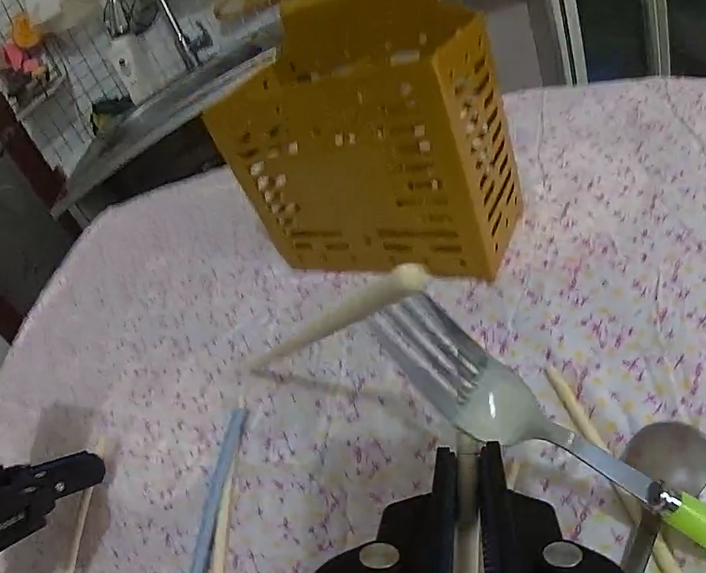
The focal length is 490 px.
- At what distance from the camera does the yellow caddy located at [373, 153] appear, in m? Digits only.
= 0.238
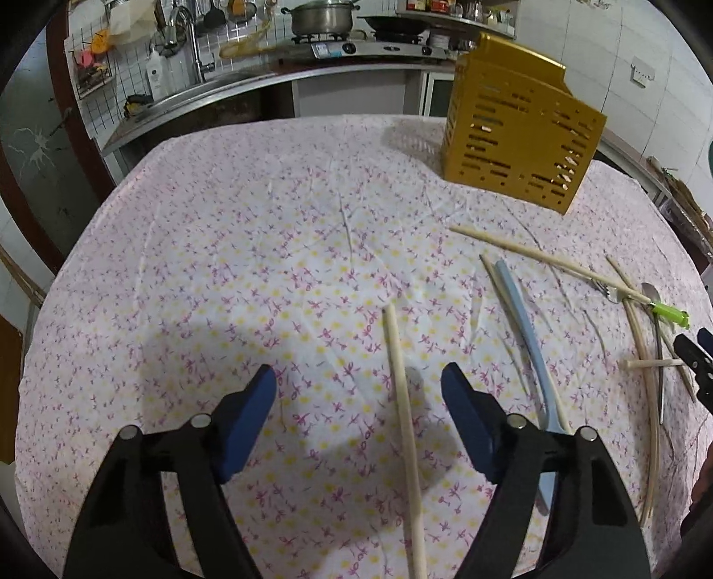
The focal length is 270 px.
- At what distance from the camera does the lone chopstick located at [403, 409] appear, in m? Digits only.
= 0.128
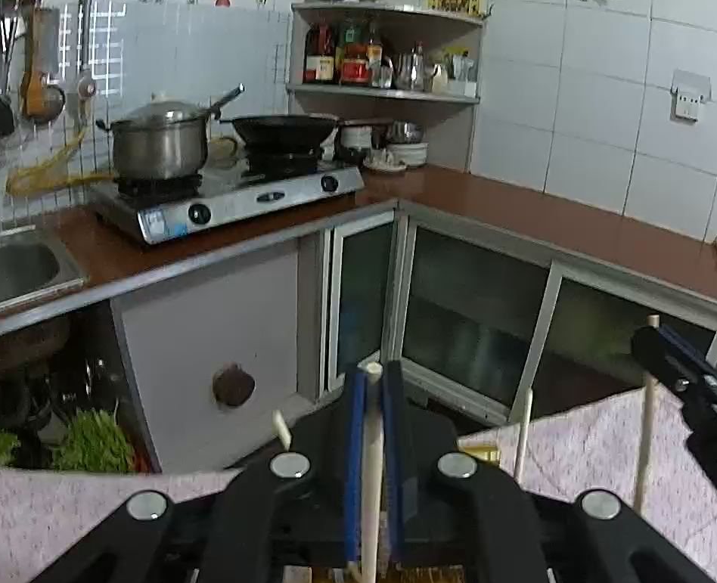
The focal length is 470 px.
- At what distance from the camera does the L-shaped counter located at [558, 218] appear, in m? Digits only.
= 1.379
